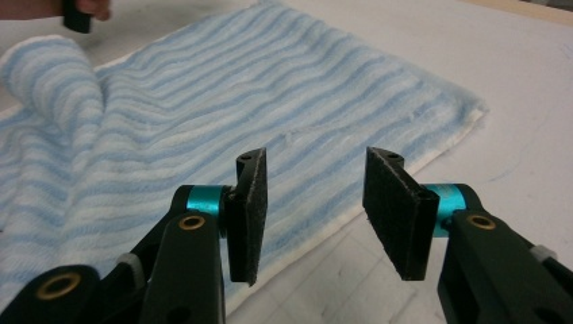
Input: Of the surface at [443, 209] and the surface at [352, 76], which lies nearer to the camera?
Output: The surface at [443, 209].
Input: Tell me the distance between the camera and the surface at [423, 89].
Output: 215 mm.
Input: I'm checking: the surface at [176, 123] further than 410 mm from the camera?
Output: Nope.
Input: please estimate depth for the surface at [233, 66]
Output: 260 mm.
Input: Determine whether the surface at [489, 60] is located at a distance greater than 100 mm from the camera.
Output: Yep.
